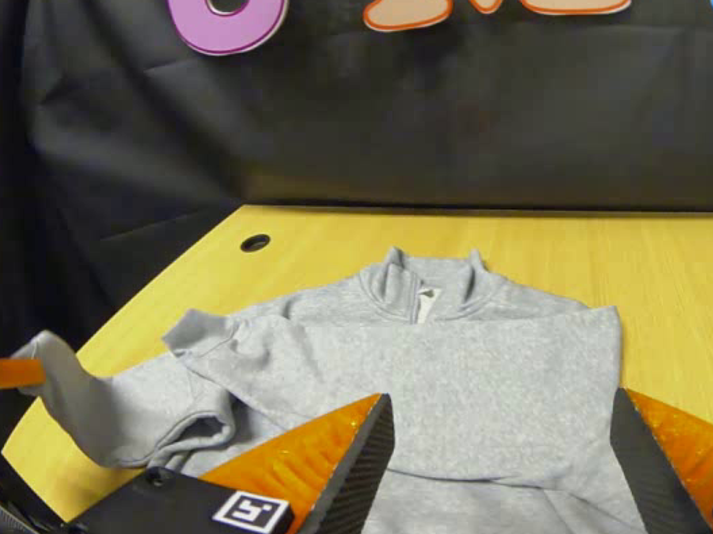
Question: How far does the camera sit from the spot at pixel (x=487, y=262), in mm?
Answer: 552 mm

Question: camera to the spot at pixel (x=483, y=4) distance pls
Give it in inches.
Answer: 18.8 in

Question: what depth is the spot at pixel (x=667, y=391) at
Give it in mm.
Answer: 312 mm

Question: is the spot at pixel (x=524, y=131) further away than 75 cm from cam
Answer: No

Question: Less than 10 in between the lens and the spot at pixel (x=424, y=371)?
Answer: No

